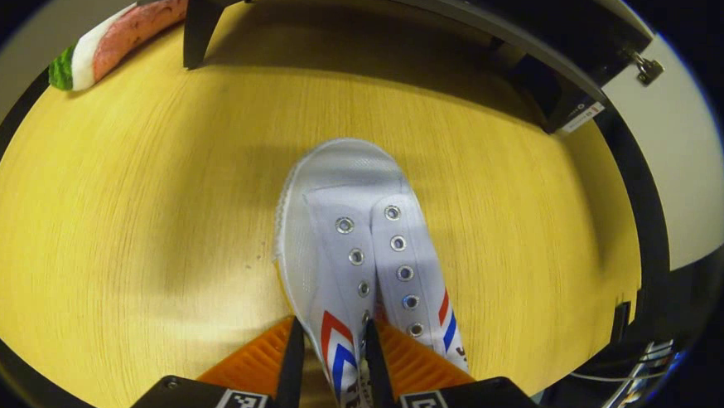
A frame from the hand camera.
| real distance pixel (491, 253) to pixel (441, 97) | 18 cm |
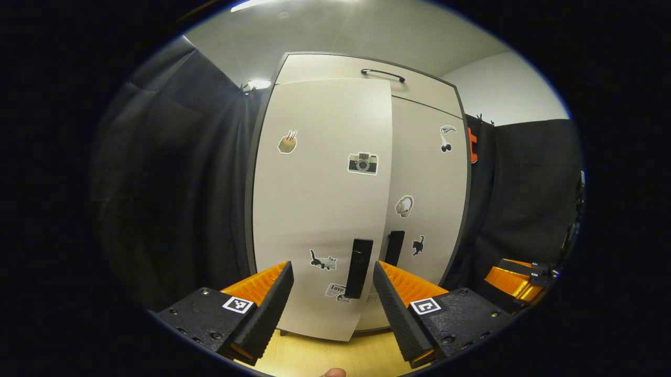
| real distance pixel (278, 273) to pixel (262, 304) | 5 cm |
